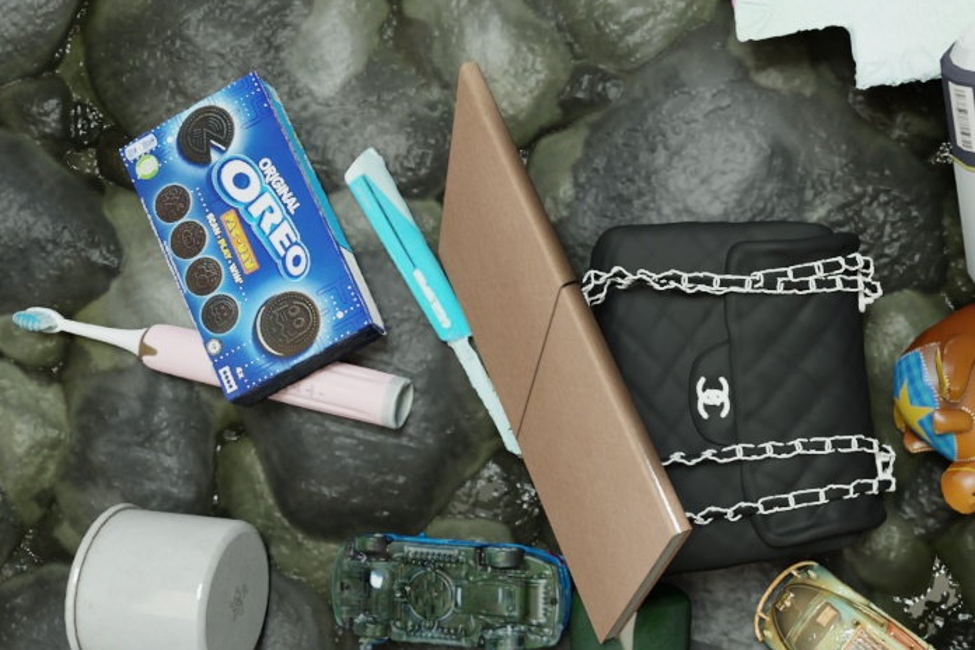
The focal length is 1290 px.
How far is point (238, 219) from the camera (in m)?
0.62
